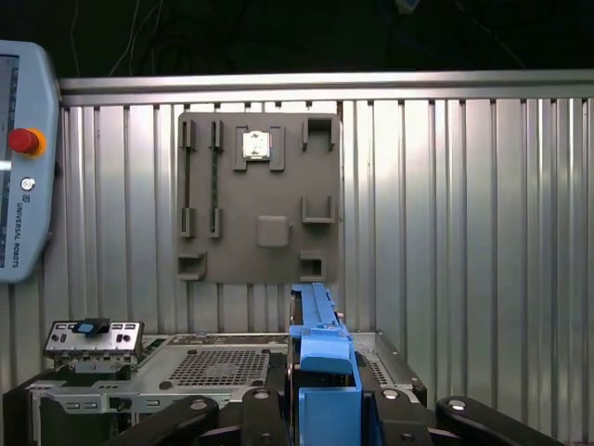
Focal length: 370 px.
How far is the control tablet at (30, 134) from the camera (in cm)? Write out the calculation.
Actual size ≈ 28.3 cm
Endpoints: (30, 43), (30, 274)
Apparent size = 274 − 43 = 231 px
Depth = focal length × actual size ÷ apparent size = 370 × 28.3 ÷ 231 = 45.3 cm
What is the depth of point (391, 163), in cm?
47.7
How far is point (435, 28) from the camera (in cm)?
129.1
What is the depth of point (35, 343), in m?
0.484
